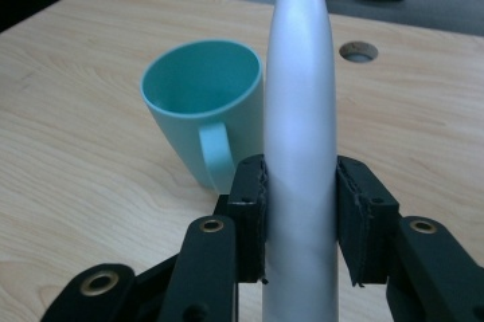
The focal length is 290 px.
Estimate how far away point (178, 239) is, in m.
0.24
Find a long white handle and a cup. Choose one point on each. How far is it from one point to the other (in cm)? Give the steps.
Long white handle: pixel (300, 289), depth ≈ 9.0 cm
Cup: pixel (202, 79), depth ≈ 24.7 cm
Offset across the image ≈ 12.8 cm
Depth offset = 24.7 − 9.0 = 15.7 cm
Total distance = √(offset across the image² + depth offset²) = √(12.8² + 15.7²) = 20.3 cm
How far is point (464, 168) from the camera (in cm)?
26.1
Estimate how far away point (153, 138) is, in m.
0.30
